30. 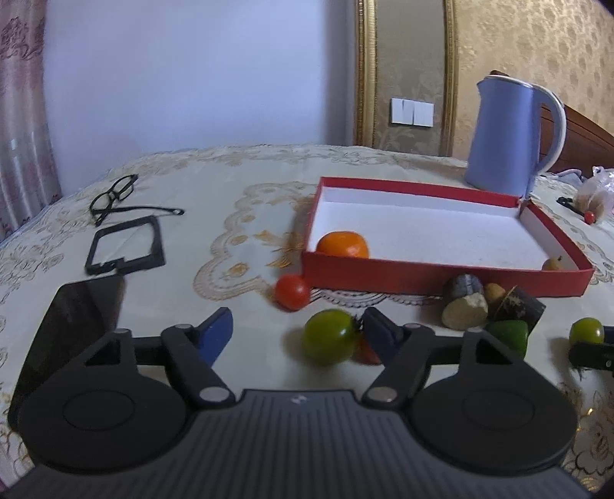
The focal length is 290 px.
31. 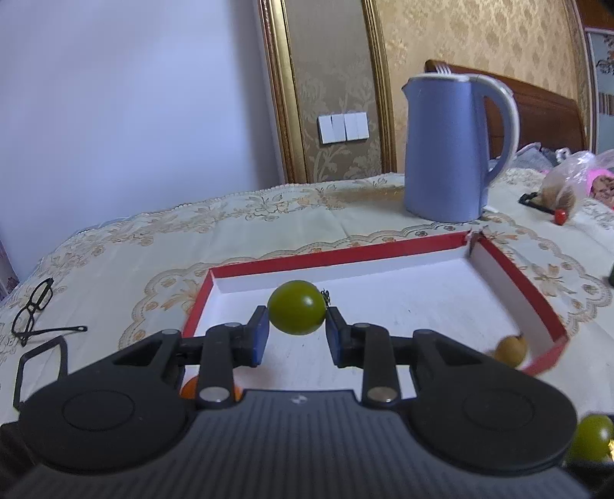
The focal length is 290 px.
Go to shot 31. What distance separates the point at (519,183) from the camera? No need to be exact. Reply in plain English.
Looks like 54 cm.
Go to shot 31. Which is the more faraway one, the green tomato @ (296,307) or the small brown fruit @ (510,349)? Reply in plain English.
The small brown fruit is further away.
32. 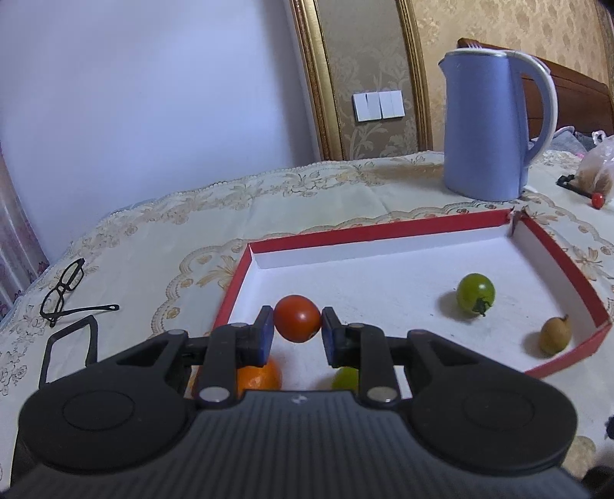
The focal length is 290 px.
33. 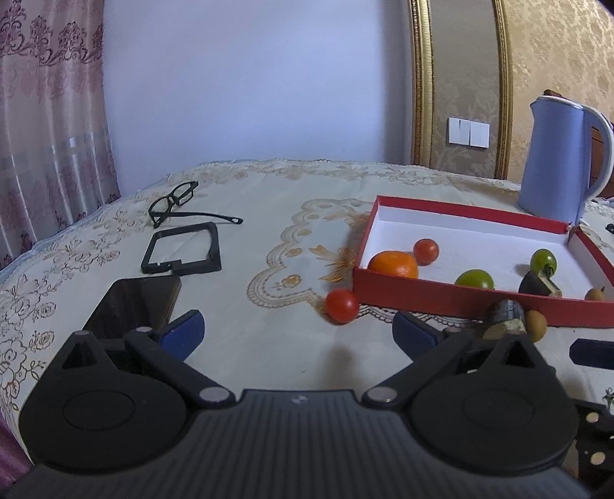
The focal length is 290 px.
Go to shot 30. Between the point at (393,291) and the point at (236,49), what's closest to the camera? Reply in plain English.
The point at (393,291) sits closer.
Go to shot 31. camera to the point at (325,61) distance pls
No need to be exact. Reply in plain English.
Roughly 79 cm.
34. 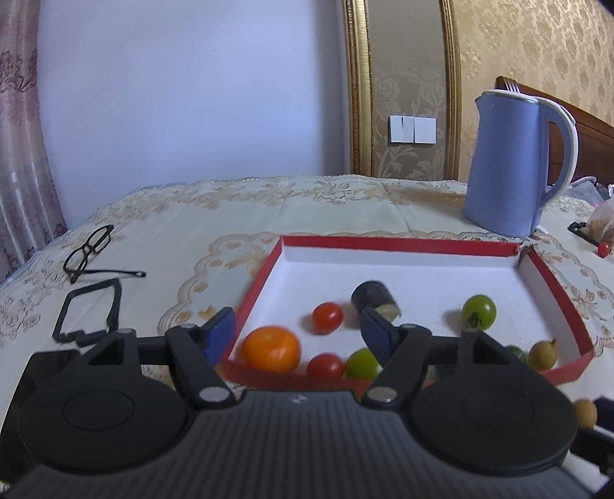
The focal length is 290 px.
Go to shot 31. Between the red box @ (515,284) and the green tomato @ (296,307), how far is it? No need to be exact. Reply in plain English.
Estimated: 24 cm.
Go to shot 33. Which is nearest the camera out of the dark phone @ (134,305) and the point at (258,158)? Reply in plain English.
The closer one is the dark phone @ (134,305).
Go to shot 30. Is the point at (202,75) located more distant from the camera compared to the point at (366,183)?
Yes
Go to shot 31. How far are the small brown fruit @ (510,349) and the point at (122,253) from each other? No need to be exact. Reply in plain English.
Around 58 cm, point to point.
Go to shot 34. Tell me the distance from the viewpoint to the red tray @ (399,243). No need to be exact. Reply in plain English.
Looks like 32 cm.
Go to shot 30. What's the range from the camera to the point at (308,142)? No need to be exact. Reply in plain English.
101 cm from the camera.
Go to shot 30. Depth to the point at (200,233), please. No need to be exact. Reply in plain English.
Close to 31 cm.
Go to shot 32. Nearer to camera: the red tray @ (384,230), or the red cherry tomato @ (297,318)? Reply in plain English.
Should be the red cherry tomato.
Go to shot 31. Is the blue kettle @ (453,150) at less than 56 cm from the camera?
Yes
